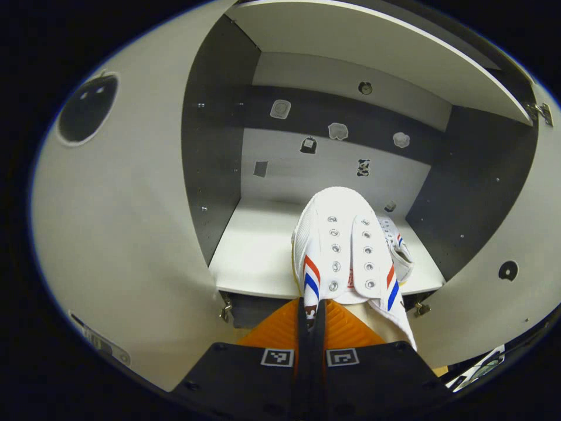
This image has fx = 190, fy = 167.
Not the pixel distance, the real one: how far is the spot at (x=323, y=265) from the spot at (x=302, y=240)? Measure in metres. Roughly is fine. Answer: It comes to 0.03 m.
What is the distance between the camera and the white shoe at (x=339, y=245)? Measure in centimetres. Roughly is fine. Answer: Its depth is about 14 cm.
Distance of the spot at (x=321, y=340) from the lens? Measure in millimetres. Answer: The camera is 69 mm from the spot at (x=321, y=340).
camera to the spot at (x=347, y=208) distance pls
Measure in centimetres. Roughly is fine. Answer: Approximately 16 cm.
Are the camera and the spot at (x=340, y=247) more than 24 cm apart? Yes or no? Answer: No.
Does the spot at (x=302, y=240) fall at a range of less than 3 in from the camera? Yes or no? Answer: No.
